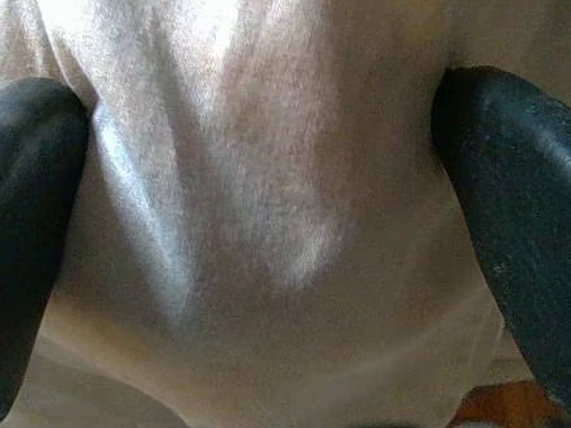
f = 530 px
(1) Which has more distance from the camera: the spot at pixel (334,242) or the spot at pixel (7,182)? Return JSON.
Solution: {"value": "spot at pixel (334,242)"}
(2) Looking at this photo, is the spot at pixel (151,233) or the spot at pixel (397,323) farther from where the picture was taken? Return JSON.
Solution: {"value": "spot at pixel (397,323)"}
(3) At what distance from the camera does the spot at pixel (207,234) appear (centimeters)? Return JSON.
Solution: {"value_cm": 8.1}
